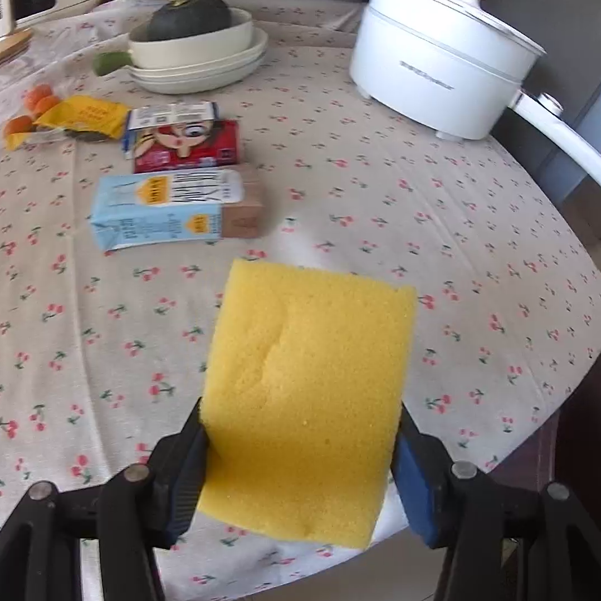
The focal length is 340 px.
1. Width across the yellow sponge, please. Use millimetres. No need to be exact. Just the number.
59
2. what depth is the white electric pot at
Use millimetres. No need to be exact. Just the number.
261
3. Guess how far the cherry-print cloth is from the lens. Use millimetres. No need to be exact. Just the number.
183
